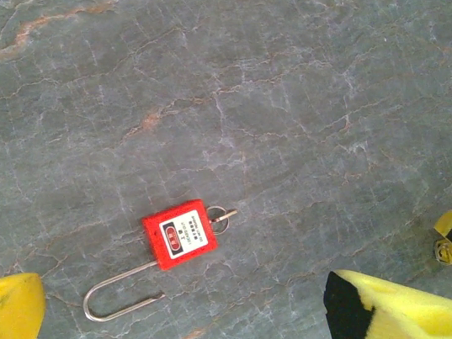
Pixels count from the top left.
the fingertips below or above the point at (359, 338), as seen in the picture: above
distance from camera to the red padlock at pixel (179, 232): 23.7 centimeters
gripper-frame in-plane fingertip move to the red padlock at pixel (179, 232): 0.2 centimeters to the left and 7.4 centimeters down
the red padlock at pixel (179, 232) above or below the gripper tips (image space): above
